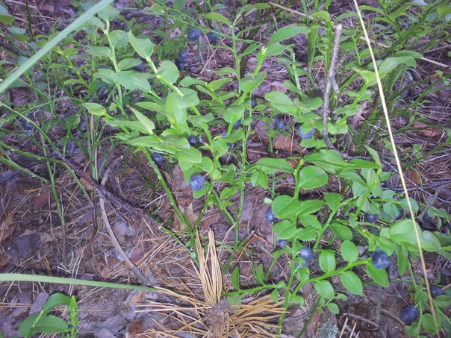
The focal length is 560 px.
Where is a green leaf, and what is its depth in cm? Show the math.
Location: (287, 33)
Endpoints: (268, 41), (309, 28)
Size in the image = √((309 − 268)² + (41 − 28)²) = 43 px
Actual size ≈ 2.7 cm
Depth = focal length × actual size / size in the image = 560 × 2.7 / 43 = 35.2 cm
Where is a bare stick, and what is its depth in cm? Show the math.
Location: (330, 85)
Endpoints: (325, 143), (339, 24)
Size in the image = √((339 − 325)² + (143 − 24)²) = 120 px
Actual size ≈ 7.5 cm
Depth = focal length × actual size / size in the image = 560 × 7.5 / 120 = 35.0 cm
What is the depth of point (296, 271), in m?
0.39
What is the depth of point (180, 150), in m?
0.34
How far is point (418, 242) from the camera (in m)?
0.31
